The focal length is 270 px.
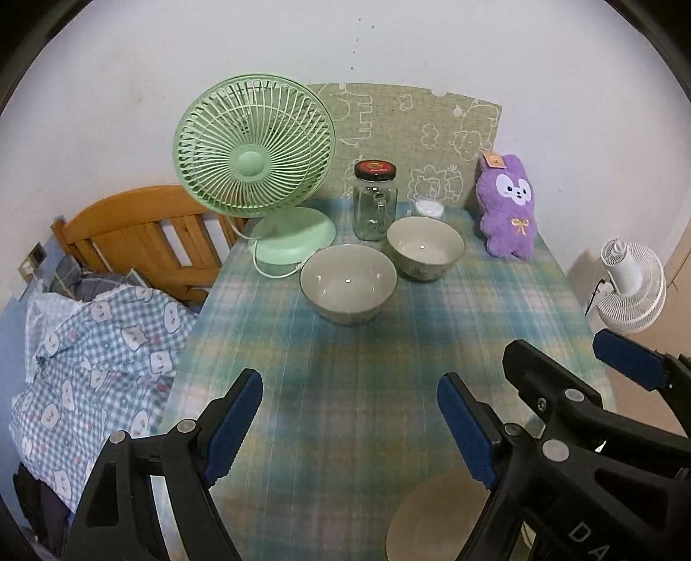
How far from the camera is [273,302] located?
403 mm

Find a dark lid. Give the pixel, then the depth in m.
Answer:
(375, 170), 0.398 m

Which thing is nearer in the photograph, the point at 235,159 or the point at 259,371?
the point at 235,159

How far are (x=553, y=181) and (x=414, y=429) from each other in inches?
25.15

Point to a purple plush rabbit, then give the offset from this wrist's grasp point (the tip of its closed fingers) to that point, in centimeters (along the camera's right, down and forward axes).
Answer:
(508,207), offset (30.7, -21.4, 29.0)

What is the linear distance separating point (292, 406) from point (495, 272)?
0.41 meters

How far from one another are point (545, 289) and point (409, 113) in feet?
1.41

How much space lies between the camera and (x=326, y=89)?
15.01 inches

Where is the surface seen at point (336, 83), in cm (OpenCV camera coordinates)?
(-2.3, -40.4, 37.1)

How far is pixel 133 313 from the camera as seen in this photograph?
62.9 cm

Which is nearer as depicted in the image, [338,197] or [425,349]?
[425,349]

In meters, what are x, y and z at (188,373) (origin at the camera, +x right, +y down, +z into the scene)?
(-0.230, 0.103, 0.321)

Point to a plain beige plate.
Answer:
(432, 514)

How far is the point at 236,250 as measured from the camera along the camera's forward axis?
49.0 cm

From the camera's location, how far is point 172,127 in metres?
0.40

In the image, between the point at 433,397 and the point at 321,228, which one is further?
the point at 321,228

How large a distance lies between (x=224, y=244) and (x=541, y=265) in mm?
792

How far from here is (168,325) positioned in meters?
0.67

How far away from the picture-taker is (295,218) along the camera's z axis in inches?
20.28

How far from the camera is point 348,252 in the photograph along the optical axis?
0.38m

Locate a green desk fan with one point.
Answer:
(255, 164)
